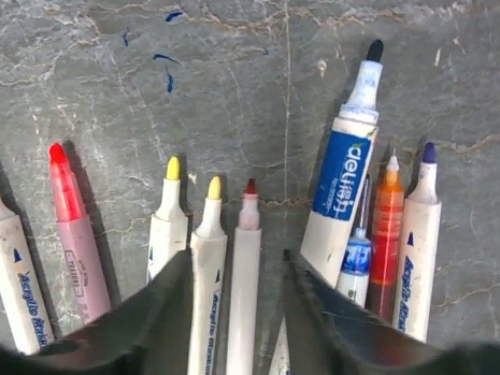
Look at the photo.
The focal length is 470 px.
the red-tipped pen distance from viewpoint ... 17 cm
